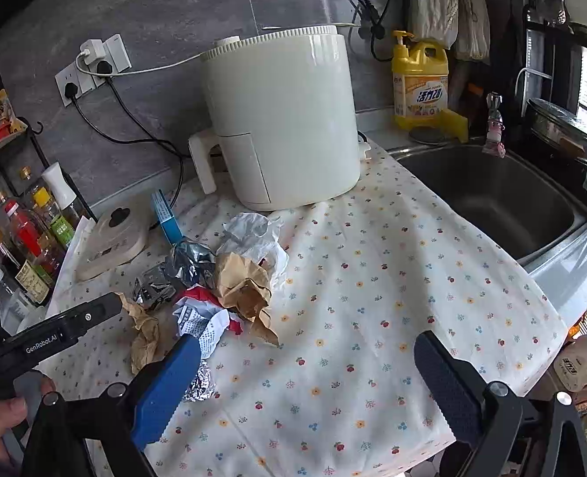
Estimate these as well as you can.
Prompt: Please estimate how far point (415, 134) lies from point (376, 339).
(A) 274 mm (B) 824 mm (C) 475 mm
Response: (C) 475 mm

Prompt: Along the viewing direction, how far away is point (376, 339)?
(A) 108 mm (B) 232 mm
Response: (B) 232 mm

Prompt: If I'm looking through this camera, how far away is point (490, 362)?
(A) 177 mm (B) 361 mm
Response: (A) 177 mm

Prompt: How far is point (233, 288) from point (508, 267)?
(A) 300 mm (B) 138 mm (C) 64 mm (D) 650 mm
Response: (A) 300 mm

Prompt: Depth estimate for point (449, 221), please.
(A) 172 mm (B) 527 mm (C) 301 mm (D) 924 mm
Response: (C) 301 mm

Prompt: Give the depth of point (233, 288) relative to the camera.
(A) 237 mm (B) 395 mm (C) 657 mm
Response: (A) 237 mm

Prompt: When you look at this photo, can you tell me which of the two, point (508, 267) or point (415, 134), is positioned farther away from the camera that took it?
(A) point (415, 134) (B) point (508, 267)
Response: (A) point (415, 134)

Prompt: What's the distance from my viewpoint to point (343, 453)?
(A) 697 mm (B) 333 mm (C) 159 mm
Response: (C) 159 mm

